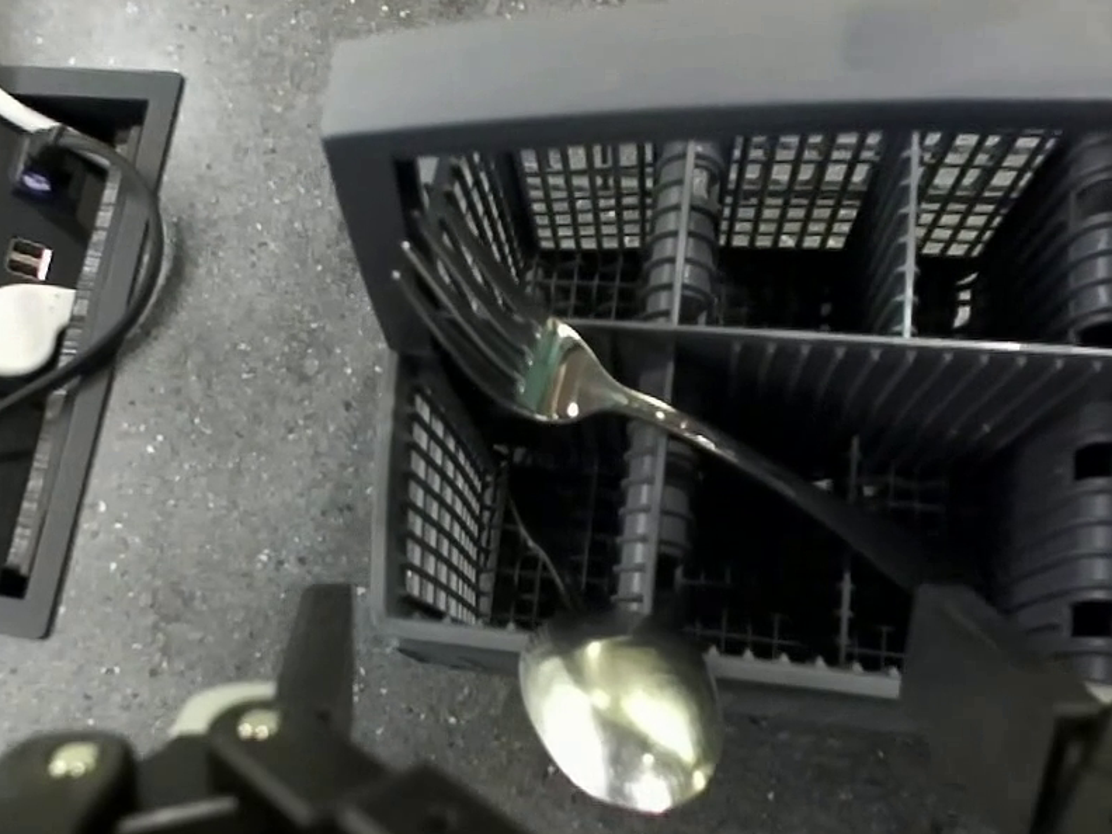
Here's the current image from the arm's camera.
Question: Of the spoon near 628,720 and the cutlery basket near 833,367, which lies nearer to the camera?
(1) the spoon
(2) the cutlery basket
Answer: (1)

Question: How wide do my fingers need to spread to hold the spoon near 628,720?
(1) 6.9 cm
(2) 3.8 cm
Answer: (2)

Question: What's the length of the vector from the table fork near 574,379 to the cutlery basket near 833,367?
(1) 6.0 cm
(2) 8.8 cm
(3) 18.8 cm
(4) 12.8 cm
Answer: (1)

